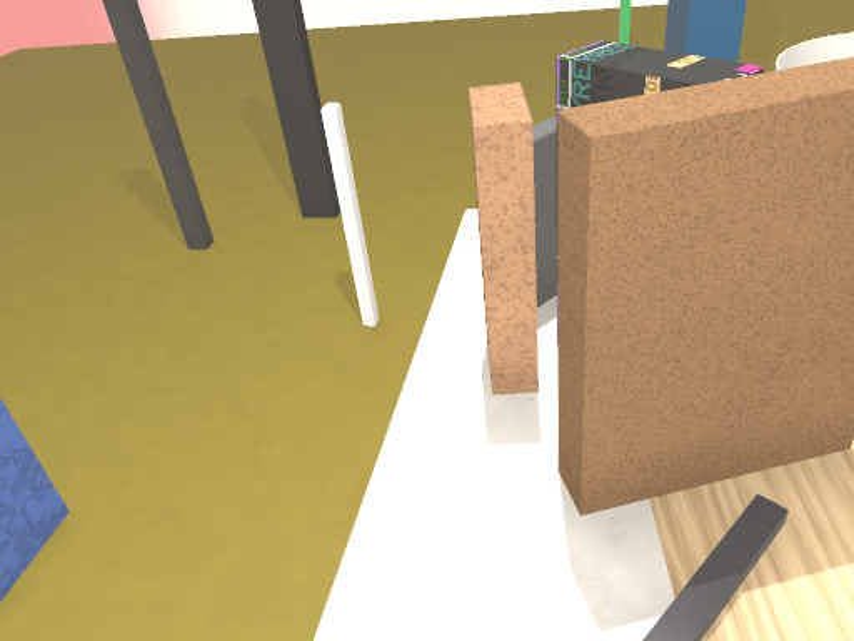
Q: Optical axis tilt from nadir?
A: 55°.
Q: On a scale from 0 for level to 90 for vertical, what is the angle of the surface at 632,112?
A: 0°.
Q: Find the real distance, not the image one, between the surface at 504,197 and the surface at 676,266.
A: 9.5cm.
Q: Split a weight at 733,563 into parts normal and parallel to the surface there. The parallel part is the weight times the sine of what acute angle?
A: 0°.
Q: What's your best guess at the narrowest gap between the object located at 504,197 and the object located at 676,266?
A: 5.8cm.
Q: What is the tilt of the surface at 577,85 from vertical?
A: 0°.
